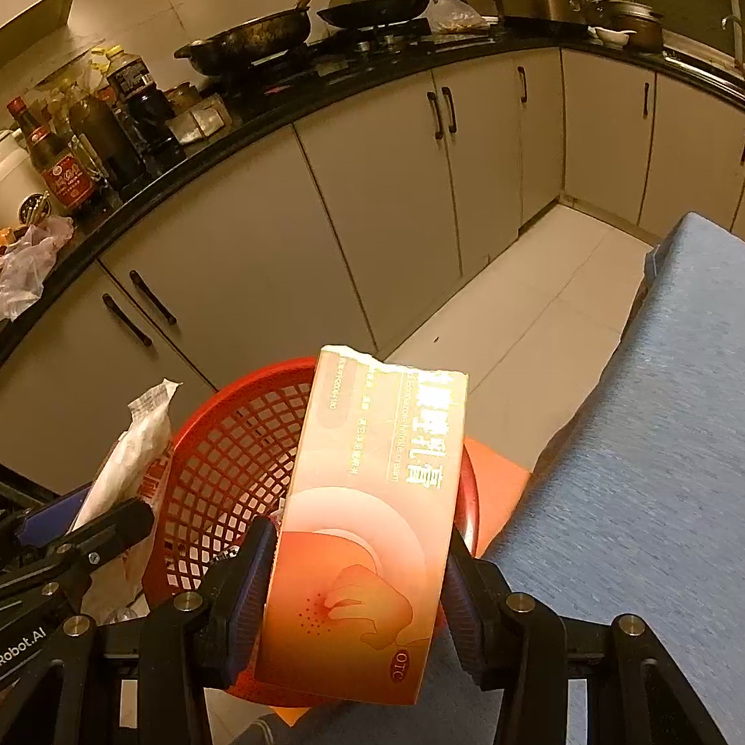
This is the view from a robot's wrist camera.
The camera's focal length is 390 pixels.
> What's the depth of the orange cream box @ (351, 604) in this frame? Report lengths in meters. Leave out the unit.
0.093
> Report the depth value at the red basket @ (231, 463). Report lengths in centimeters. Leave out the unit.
28.7
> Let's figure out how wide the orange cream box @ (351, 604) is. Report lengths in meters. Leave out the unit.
0.045
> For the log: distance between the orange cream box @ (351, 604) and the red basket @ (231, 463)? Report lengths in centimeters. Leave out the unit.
21.4
